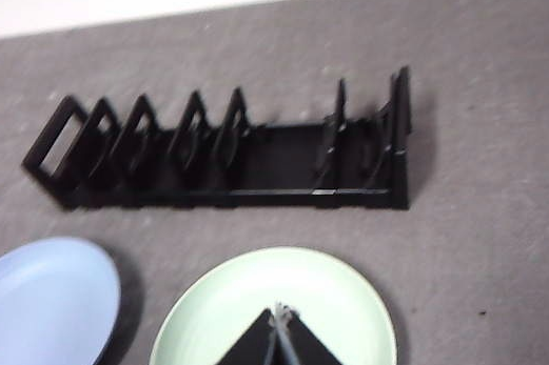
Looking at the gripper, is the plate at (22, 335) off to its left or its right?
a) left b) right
a
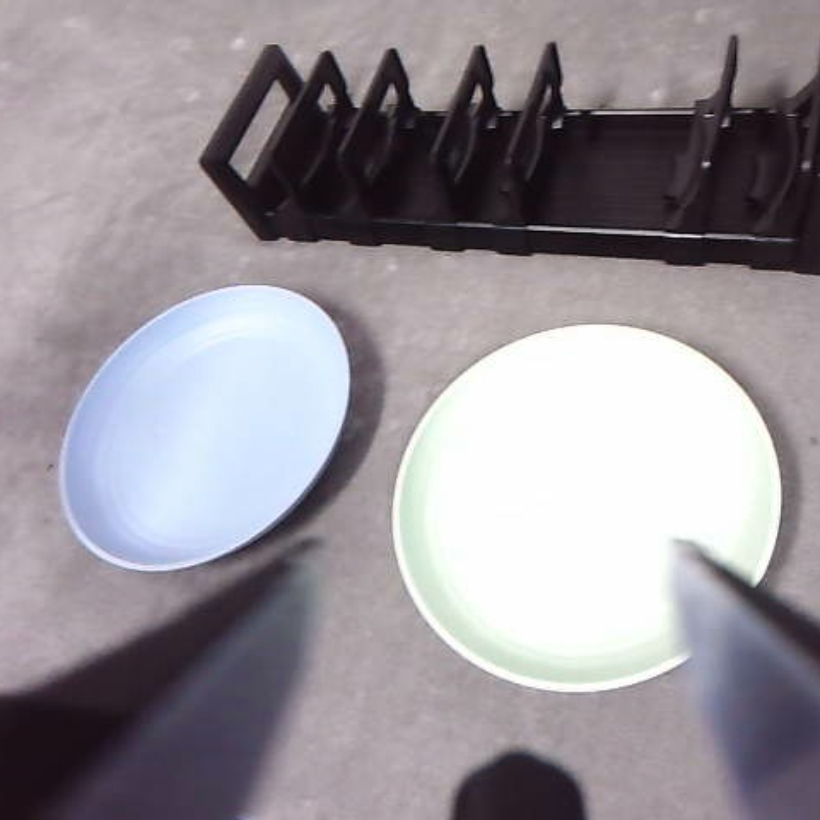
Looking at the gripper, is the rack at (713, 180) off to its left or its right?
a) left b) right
b
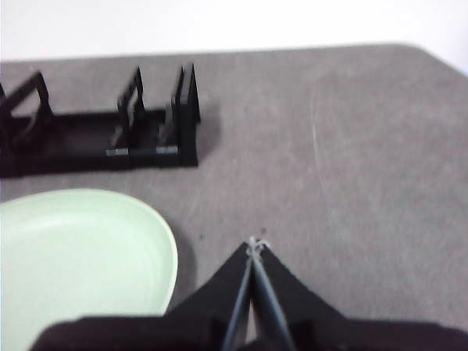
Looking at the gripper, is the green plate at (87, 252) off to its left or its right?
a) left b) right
a
